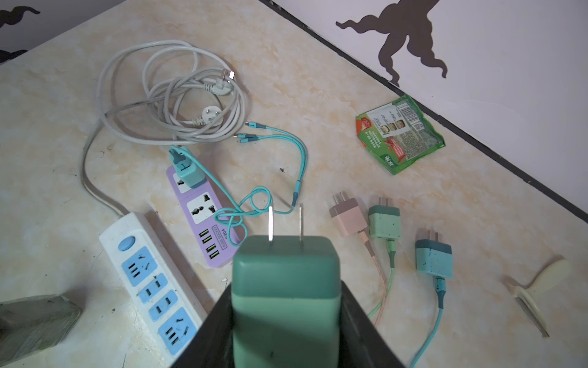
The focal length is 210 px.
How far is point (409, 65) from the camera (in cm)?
43.4
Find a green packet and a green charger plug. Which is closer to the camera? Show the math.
Green packet: at (397, 134), depth ≈ 39.4 cm
Green charger plug: at (286, 274), depth ≈ 7.2 cm
Comparison: 7.2 < 39.4
Closer to the camera: green charger plug
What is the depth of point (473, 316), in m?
0.299
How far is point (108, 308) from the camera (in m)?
0.272
